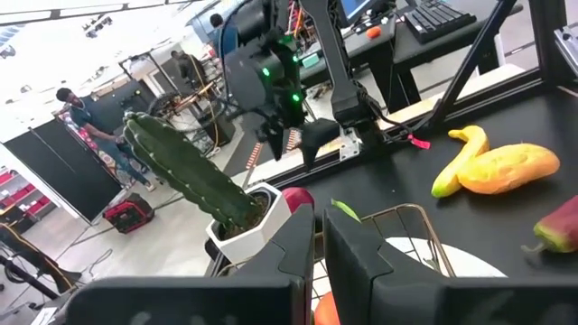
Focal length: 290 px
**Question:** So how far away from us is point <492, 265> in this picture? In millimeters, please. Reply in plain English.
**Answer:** The distance between the lens and point <492, 265> is 342 millimeters.

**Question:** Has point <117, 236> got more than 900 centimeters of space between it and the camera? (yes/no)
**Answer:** No

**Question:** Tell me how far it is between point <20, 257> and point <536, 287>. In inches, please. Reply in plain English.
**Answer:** The Euclidean distance from point <20, 257> to point <536, 287> measures 151.8 inches.

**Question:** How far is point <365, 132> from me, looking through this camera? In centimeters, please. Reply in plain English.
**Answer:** Point <365, 132> has a depth from the camera of 63.8 centimeters.

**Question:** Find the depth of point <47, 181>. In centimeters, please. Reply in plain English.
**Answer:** From the viewpoint of this photo, point <47, 181> is 405.3 centimeters away.

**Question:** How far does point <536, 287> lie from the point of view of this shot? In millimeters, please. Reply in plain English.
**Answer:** Point <536, 287> lies at roughly 35 millimeters from the camera.

